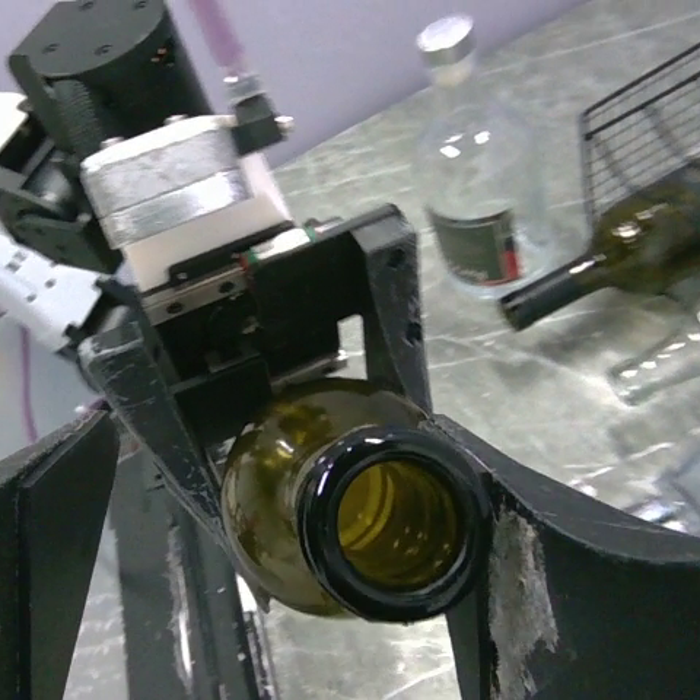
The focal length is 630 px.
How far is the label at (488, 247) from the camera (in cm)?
48.3
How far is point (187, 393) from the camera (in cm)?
25.6
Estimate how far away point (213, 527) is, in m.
0.244
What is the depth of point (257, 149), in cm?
18.5
